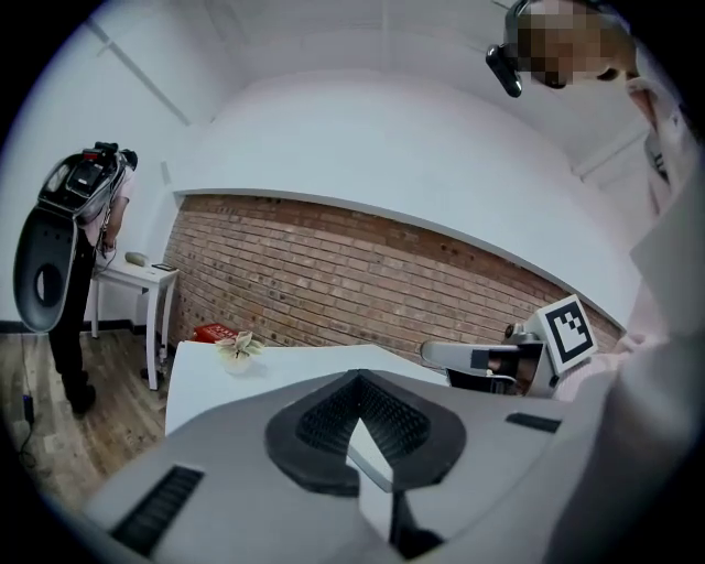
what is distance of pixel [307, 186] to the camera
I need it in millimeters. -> 826 mm.
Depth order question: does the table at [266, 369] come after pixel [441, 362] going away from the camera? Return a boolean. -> True
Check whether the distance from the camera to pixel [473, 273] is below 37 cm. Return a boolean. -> False
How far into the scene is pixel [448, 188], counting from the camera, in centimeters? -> 76.8 cm.
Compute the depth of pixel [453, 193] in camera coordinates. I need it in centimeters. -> 76.5 cm.
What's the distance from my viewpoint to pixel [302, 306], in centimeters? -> 90.5 cm.
